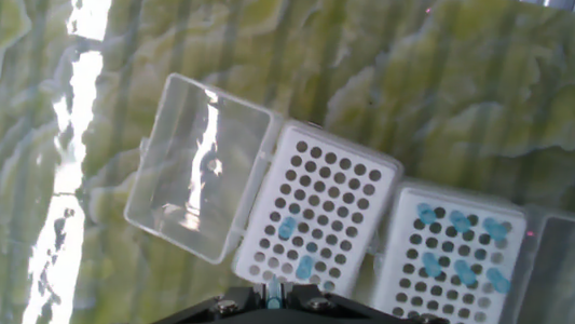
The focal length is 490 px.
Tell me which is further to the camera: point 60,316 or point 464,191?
point 60,316

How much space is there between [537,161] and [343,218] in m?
0.155

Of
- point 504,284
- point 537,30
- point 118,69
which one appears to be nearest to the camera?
point 504,284

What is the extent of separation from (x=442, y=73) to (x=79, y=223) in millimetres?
321

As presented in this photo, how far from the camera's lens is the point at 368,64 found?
370 mm

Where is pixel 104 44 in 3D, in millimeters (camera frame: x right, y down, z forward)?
(-148, -94, 393)

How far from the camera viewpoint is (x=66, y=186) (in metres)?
0.415

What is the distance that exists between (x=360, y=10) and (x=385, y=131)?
0.304ft

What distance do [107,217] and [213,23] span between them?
0.185 metres

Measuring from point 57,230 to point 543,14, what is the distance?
421 mm

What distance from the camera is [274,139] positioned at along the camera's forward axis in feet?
1.261

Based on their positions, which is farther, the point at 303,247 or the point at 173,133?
the point at 173,133

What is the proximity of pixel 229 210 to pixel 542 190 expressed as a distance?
240 mm

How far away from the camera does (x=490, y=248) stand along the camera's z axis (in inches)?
12.64

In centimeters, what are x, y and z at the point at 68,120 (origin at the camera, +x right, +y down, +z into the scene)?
(-18.3, -3.5, 40.6)

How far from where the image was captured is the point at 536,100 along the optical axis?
14.11 inches

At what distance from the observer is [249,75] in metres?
0.382

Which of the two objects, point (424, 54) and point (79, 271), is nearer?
point (424, 54)

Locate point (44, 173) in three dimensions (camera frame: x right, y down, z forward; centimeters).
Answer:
(-20.7, 1.0, 41.5)

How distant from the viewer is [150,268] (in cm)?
41.5

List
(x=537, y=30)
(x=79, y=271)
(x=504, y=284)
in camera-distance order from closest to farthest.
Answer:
1. (x=504, y=284)
2. (x=537, y=30)
3. (x=79, y=271)

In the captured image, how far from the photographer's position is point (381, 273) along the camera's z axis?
34.0 centimetres

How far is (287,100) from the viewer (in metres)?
0.381
